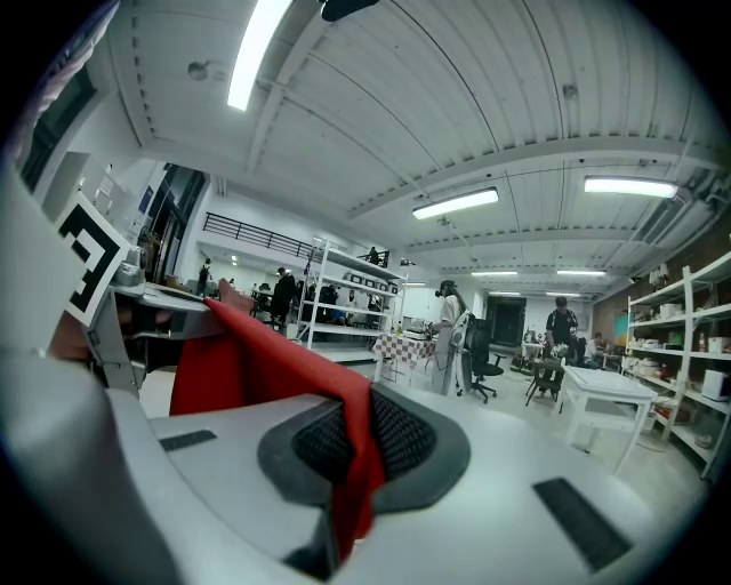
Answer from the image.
Of the spot at 456,235 and the spot at 508,405, the one farther from the camera is the spot at 456,235.
Of the spot at 243,219 and the spot at 398,151, the one farther from the camera is the spot at 243,219.
Of the spot at 496,301 and the spot at 507,215, the one farther from the camera is the spot at 496,301.
Taking depth into account, the spot at 507,215 and the spot at 470,210 are 2 ft apart.
Seen from the camera, the spot at 470,210 lies at a depth of 8 ft.
distance from the spot at 508,405 to the spot at 243,219 is roughly 31 ft
The actual distance between the spot at 496,301 and the spot at 398,151 is close to 18 ft.
